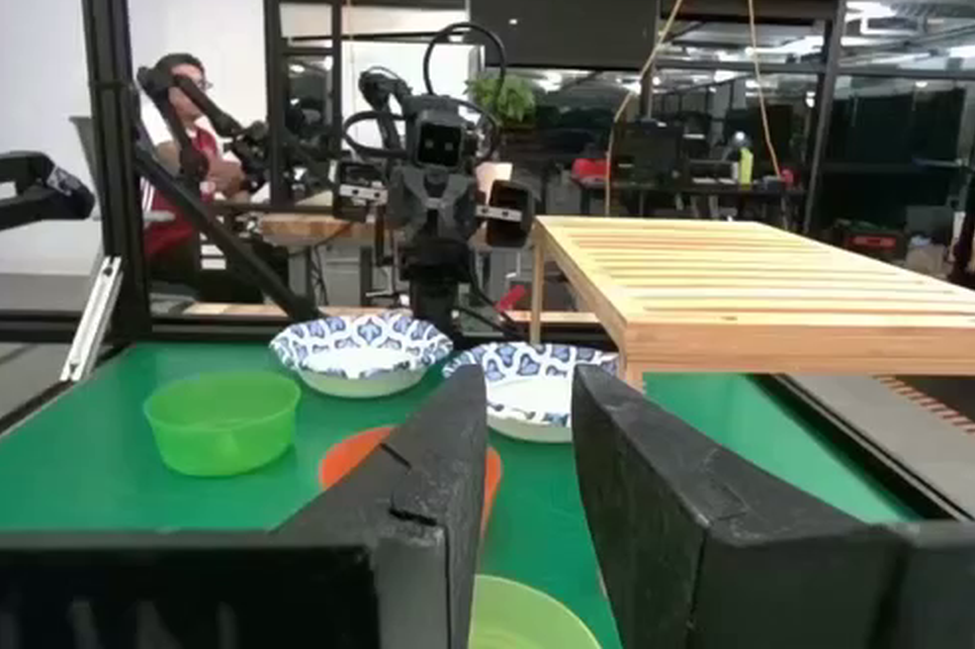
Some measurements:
Operator: vertical gripper-frame offset to the bowl at <232, 444>? Tell me briefly.
Robot: Looks like 19.1 centimetres down.
Operator: My fingers vs the bowl at <232, 444>: how far apart, left to right? Tell me briefly.
Robot: 17.5 centimetres left.
Operator: Give the along-axis distance from the fingertip plane to the bowl at <232, 444>. Tell me briefly.
Robot: 26.7 centimetres forward.
